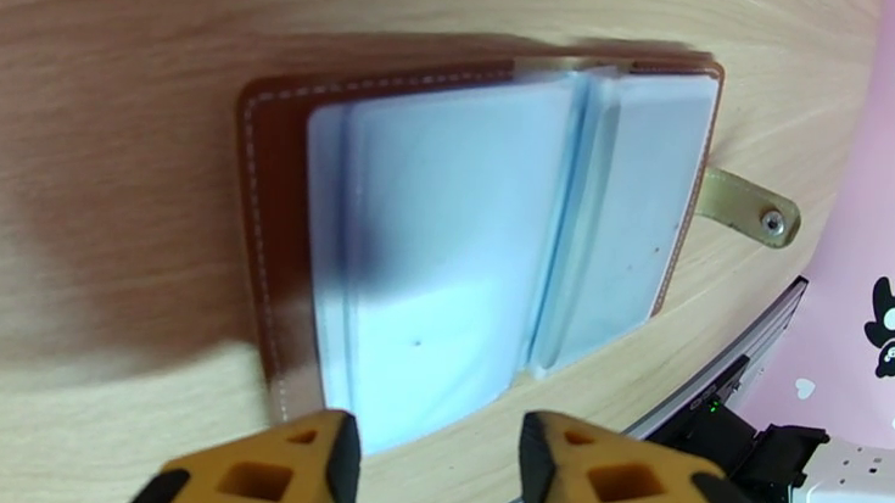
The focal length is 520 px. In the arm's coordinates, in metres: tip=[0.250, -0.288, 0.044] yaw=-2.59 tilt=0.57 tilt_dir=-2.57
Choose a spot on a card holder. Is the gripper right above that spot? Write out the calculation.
Card holder: pixel (462, 227)
Spot straight below the gripper: (384, 362)
Gap right in the image ≈ 0.018 m
Gap up in the image ≈ 0.029 m
Image right, in the arm's axes = (cos(yaw), sin(yaw)) = (cos(-2.59), sin(-2.59)) = (-0.852, -0.524)
Image up, in the arm's axes = (-sin(yaw), cos(yaw)) = (0.524, -0.852)
Move = gap right × image right + gap up × image up = 0.018 × (-0.852, -0.524) + 0.029 × (0.524, -0.852) = (0.000, -0.034) m
New position = tip + move = (0.250, -0.288) + (0.000, -0.034) = (0.250, -0.322) m
Length of the move = √(0.000² + (-0.034)²) = 0.034 m
Lined up (within 0.02 m)? 0.034 ≥ 0.02, so no
